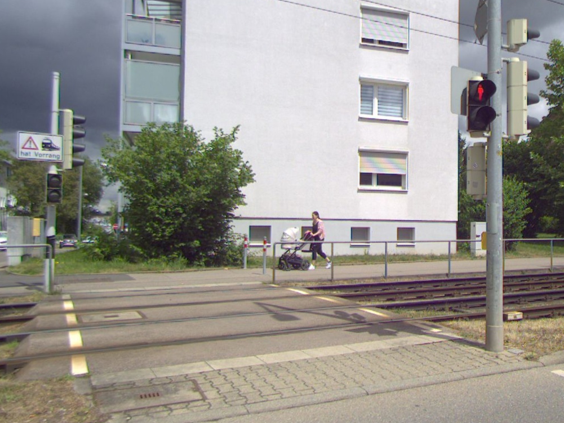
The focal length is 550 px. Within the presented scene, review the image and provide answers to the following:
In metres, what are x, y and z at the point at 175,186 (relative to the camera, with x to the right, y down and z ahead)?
(-2.95, -0.70, 16.68)

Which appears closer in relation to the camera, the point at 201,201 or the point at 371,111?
the point at 201,201

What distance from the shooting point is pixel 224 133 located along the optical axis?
1847cm

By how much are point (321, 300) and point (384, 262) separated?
7906 millimetres

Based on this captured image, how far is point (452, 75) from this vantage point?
574 cm

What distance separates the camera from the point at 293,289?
10.8 m

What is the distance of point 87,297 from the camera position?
33.0ft

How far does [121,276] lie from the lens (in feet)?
44.1

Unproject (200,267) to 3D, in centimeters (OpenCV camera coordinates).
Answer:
(-209, 142, 1540)

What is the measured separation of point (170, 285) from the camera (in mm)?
11848

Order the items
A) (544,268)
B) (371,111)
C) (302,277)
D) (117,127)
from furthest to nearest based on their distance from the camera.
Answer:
(371,111) → (117,127) → (544,268) → (302,277)

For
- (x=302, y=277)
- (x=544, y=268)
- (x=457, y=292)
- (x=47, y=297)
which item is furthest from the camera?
(x=544, y=268)

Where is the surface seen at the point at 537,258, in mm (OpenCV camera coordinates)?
(8936, 1583, 18289)

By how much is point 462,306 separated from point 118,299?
5.79m

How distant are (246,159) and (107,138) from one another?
441cm

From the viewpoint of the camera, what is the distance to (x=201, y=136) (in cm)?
1967

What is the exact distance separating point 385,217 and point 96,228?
9864 millimetres

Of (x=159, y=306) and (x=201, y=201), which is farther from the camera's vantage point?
(x=201, y=201)

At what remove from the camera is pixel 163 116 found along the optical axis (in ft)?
65.1

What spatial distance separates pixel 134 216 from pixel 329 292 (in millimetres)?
8362

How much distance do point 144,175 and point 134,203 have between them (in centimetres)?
100

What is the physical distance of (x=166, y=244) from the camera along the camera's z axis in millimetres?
16327

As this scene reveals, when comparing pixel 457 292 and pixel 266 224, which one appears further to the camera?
pixel 266 224
